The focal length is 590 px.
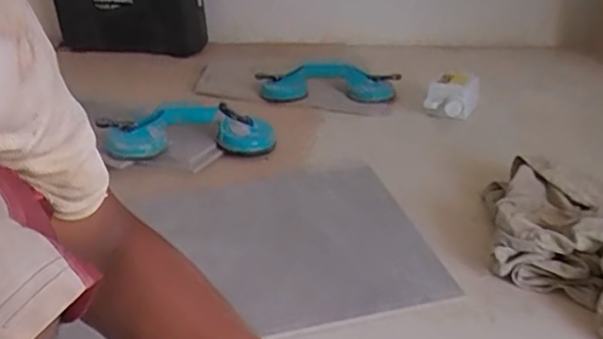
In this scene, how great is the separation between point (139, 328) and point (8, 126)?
21.9cm

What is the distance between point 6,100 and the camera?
25.8 centimetres

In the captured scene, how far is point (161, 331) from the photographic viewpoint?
43.3cm

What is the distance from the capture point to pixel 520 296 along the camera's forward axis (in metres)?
0.748

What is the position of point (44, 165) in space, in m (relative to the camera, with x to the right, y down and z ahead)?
(-0.133, -0.002, 0.307)

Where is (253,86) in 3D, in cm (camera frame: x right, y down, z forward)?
(-11.8, -20.4, 145.2)

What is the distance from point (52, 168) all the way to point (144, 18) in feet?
5.102

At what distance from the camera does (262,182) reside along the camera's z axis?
96.2 cm

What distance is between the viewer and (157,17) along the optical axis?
1744mm

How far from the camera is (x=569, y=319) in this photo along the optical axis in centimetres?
70.6

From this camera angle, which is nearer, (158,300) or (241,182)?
(158,300)

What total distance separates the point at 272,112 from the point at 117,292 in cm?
95.9

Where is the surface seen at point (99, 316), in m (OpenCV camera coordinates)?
(-0.154, 0.112, 0.450)

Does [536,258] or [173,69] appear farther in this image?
[173,69]

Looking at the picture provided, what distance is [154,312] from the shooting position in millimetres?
436

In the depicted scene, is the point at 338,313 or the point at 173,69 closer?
the point at 338,313

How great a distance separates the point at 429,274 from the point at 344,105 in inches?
27.12

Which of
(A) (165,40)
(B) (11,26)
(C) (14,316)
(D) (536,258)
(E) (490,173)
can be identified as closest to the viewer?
(C) (14,316)

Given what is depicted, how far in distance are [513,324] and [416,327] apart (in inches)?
4.65

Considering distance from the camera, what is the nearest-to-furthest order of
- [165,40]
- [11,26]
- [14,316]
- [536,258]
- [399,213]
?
[14,316] < [11,26] < [536,258] < [399,213] < [165,40]

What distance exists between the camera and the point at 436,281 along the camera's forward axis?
2.495 ft

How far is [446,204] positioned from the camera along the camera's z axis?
41.45 inches

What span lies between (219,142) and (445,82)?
471mm
